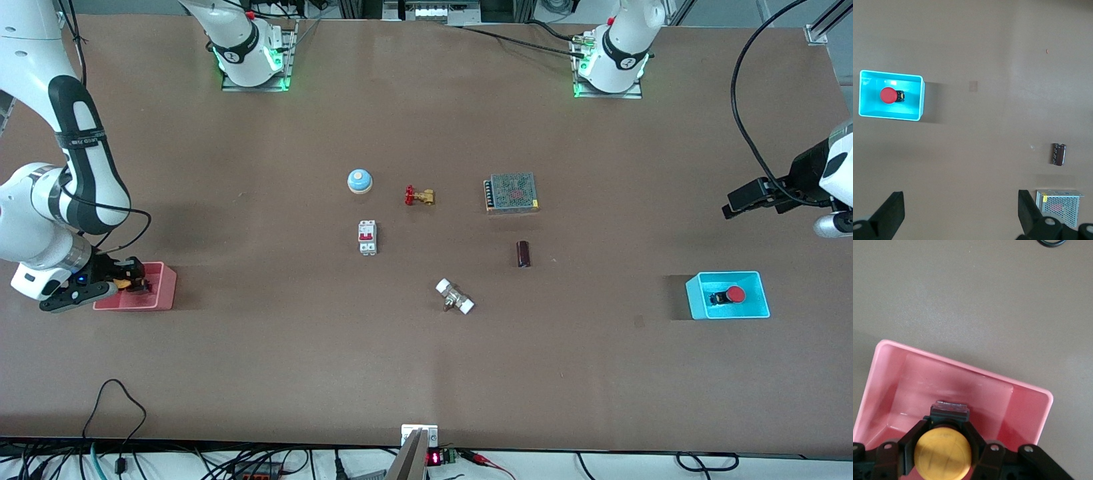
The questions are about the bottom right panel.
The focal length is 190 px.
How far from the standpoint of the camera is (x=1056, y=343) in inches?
8.96

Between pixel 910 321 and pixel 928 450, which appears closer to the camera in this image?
pixel 928 450

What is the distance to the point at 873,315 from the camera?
205 millimetres

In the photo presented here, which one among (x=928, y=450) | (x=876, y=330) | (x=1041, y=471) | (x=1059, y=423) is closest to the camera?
(x=1041, y=471)

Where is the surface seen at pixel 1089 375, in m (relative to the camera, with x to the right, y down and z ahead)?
(0.136, 0.018, 0.234)

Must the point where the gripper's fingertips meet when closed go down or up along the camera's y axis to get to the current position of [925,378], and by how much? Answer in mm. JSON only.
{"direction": "up", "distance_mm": 40}

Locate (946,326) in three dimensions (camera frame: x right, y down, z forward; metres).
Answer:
(-0.029, -0.037, 0.213)

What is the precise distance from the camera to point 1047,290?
223mm

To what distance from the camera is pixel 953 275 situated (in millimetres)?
211

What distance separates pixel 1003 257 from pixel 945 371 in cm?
14.1

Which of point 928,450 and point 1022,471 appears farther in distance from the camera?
point 928,450

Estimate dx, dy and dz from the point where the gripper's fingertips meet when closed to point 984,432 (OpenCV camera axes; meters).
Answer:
(0.036, 0.023, 0.062)

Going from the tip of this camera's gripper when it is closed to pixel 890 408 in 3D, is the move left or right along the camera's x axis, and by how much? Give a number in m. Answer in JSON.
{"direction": "left", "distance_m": 0.069}

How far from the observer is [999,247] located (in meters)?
0.214

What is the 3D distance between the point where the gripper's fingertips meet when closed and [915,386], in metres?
0.072

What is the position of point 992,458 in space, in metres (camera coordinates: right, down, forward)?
(0.010, 0.052, 0.102)

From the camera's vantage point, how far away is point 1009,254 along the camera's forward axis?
216 millimetres

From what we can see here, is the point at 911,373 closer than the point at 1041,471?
No

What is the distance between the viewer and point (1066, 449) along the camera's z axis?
237mm

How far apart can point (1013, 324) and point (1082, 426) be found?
0.147 m

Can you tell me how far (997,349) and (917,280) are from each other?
11.6 centimetres

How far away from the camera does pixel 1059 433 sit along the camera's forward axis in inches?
9.25

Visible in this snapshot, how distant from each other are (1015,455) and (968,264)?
191mm

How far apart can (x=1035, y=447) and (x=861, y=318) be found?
206 mm

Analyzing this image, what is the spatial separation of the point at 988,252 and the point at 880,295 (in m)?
0.128

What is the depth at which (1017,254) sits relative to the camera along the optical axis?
217mm

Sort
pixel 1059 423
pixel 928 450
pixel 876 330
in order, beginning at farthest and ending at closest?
pixel 1059 423 > pixel 876 330 > pixel 928 450
